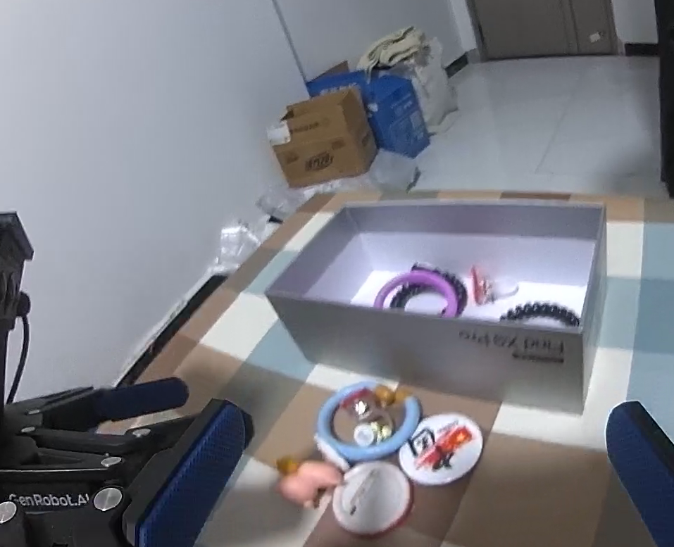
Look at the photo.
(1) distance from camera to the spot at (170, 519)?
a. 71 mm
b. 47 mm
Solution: a
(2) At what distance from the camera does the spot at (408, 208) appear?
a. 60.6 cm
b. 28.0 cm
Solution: b
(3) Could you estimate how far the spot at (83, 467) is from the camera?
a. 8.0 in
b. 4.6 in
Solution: b
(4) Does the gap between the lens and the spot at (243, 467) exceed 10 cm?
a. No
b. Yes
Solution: b
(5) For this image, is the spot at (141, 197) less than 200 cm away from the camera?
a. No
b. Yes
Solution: b
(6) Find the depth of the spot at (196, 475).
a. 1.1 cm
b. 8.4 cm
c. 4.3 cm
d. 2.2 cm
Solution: b
